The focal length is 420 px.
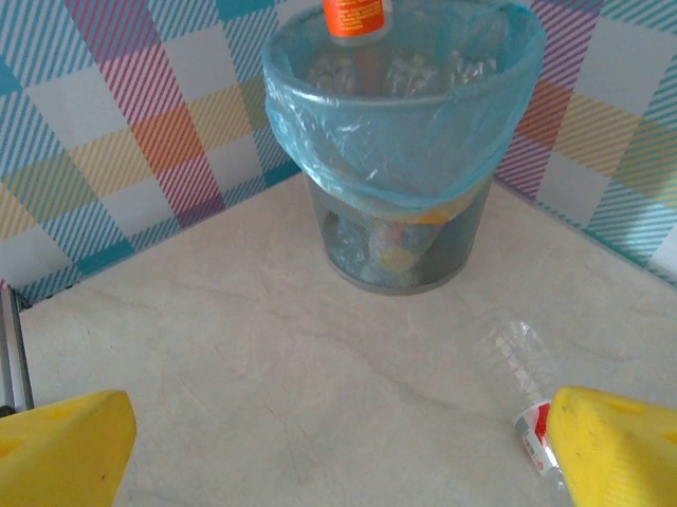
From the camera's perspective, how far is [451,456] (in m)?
0.406

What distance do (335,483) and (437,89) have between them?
0.439 m

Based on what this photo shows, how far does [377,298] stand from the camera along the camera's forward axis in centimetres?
54.0

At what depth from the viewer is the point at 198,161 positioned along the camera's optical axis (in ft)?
2.230

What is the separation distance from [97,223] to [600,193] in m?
0.734

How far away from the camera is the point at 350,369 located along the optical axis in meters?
0.478

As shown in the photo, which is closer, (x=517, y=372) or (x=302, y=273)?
(x=517, y=372)

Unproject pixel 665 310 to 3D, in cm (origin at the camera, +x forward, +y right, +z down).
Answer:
(48.6, 39.3, 6.5)

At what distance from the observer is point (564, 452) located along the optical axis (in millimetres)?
88

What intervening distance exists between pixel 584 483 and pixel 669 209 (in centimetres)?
54.8

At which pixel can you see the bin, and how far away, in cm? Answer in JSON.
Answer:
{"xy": [391, 158], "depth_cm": 35.3}

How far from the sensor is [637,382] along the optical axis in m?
0.434

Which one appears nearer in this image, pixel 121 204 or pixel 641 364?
pixel 641 364

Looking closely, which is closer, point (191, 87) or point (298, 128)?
point (298, 128)

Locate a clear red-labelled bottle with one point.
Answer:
(524,370)

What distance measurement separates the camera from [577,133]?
1.774 ft

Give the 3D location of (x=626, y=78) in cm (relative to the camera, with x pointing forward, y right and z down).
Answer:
(46.2, 32.9, -19.8)

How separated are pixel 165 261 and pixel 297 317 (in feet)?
0.778

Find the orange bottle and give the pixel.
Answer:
[353,15]

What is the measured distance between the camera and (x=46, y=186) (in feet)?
1.874
